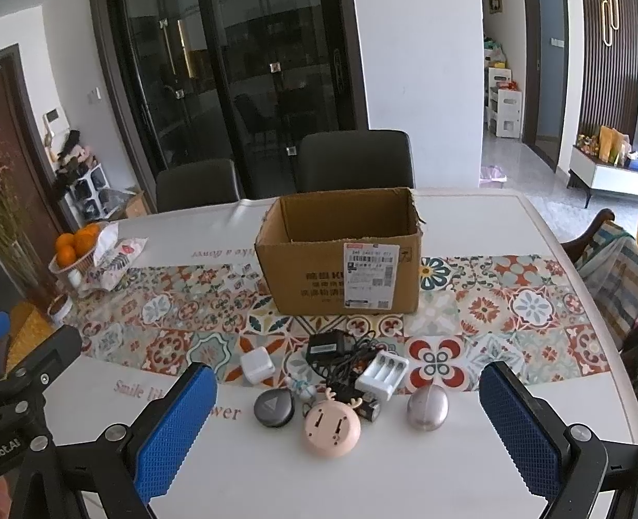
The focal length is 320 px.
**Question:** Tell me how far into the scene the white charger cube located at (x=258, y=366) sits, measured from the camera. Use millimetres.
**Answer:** 435 mm

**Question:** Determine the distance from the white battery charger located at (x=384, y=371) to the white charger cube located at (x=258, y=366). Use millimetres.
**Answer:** 178 mm

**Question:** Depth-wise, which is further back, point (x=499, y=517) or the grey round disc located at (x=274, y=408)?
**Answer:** the grey round disc located at (x=274, y=408)

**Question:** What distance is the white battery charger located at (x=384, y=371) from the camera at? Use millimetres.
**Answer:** 407 mm

